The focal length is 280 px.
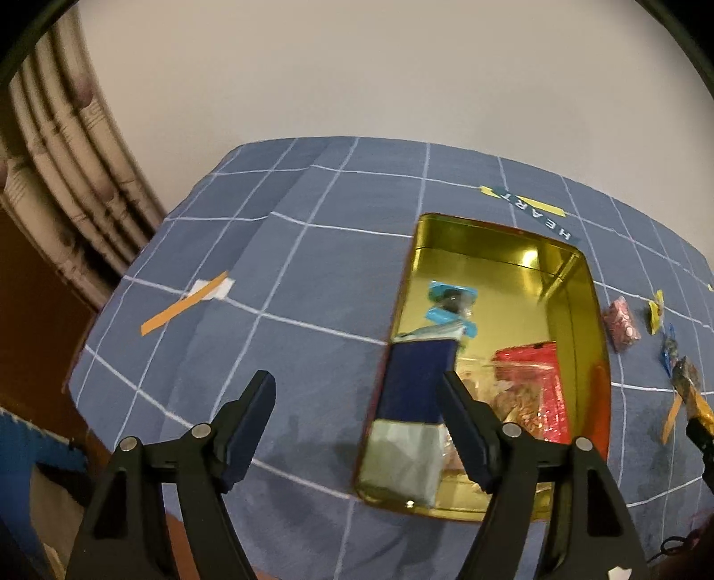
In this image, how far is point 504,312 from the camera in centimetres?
22.6

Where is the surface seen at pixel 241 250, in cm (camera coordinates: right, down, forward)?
(-13.5, -6.2, 30.2)

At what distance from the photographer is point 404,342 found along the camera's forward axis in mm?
195

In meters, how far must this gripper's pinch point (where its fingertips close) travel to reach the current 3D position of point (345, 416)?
0.08

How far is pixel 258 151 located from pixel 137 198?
22.50 inches

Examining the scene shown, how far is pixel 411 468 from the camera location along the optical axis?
0.14 metres

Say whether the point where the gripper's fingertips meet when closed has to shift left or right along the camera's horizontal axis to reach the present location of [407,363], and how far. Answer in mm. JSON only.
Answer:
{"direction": "right", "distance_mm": 35}

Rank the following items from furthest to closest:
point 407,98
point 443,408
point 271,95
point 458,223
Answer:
1. point 271,95
2. point 407,98
3. point 458,223
4. point 443,408

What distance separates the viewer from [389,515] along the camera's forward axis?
0.489 feet

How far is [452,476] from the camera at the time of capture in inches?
6.07

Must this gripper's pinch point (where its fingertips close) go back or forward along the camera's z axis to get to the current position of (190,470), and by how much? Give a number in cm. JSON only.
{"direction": "back", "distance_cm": 7.7}

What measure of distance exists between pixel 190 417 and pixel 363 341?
165mm

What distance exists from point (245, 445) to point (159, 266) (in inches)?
13.55

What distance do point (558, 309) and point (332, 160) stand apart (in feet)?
1.23

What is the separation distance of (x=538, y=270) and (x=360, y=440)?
0.24 meters

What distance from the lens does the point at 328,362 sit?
218mm

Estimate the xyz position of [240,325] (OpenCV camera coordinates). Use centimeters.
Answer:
(-10.6, 2.1, 23.8)

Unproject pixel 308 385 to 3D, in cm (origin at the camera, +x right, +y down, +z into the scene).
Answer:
(-3.7, 6.5, 20.8)

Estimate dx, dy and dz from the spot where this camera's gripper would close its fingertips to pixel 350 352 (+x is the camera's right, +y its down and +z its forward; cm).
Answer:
(-0.4, 0.5, 9.1)

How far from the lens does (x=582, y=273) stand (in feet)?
0.64

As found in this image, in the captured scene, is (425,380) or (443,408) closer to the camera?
(443,408)

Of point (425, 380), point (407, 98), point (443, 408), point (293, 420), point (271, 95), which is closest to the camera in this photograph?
point (443, 408)

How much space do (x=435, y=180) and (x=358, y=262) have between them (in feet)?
0.60

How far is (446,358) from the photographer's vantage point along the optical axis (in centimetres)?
16.9

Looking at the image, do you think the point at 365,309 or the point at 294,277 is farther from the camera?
the point at 294,277

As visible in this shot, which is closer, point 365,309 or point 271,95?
point 365,309

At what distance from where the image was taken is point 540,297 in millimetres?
230
